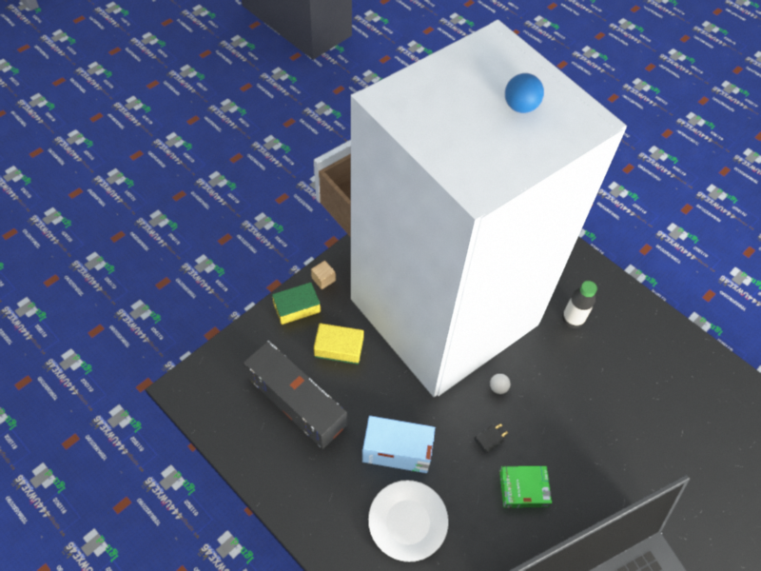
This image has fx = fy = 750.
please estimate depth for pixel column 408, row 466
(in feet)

Looks like 4.7 feet.

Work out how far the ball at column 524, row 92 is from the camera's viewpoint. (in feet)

Approximately 3.5 feet.

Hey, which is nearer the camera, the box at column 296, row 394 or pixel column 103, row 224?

The closer one is the box at column 296, row 394.

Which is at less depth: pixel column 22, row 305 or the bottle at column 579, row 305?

The bottle at column 579, row 305 is the nearer one.

